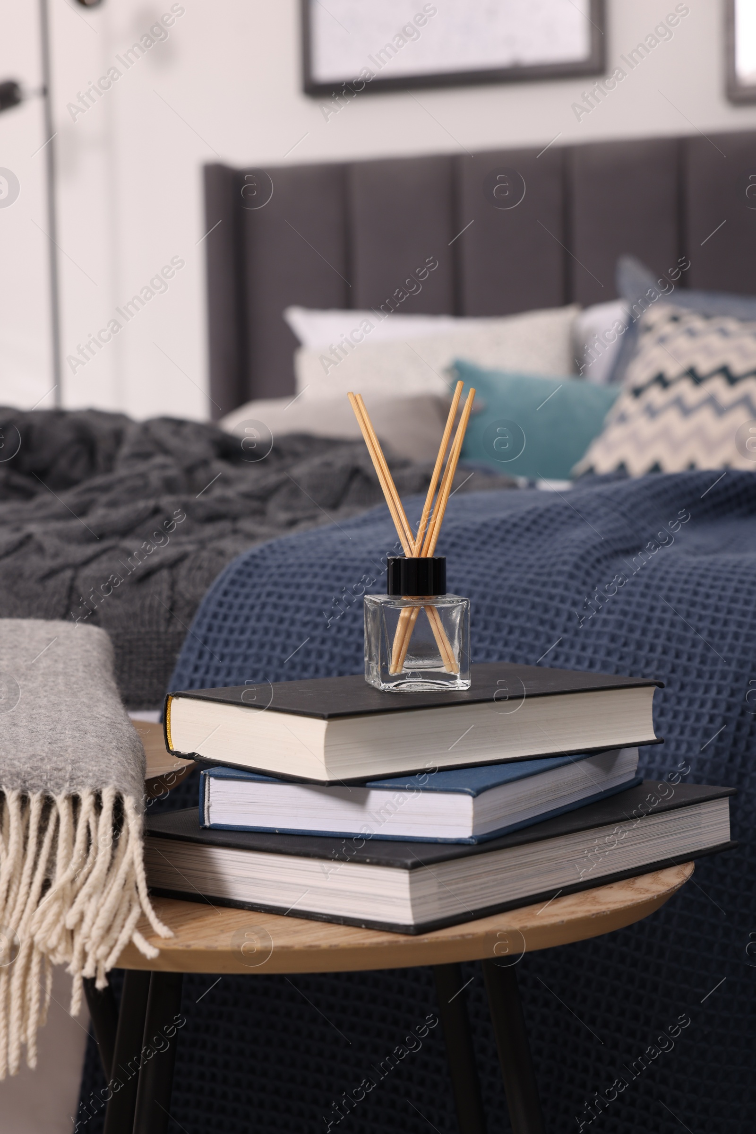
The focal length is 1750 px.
**Question:** From the image, estimate how long the wooden reed diffuser stick at [428, 518] really is. Answer in a sentence.
**Answer:** The overall length of the wooden reed diffuser stick at [428, 518] works out to 148 mm.

**Question:** How far does the reed stick at [418, 541] extend at its longest? Answer in a sentence.
**Answer:** At full length, the reed stick at [418, 541] measures close to 148 mm.

**Question:** Can you tell how far the dark hardcover book at [435, 868] is from the camera? Answer in a sentence.
**Answer:** Looking through the camera, the dark hardcover book at [435, 868] is about 787 mm away.

**Question:** Need to know how long the blue hardcover book at [417, 800] is before moving on. Answer in a sentence.
**Answer:** Measured end to end, the blue hardcover book at [417, 800] is approximately 208 mm.

**Question:** Width across the reed diffuser bottle at [417, 580], please. Answer in a sentence.
**Answer:** The real-world width of the reed diffuser bottle at [417, 580] is close to 51 mm.

**Question:** Length of the reed diffuser bottle at [417, 580] (longest side)? Answer in a sentence.
**Answer:** The estimate for the length of the reed diffuser bottle at [417, 580] is 156 mm.

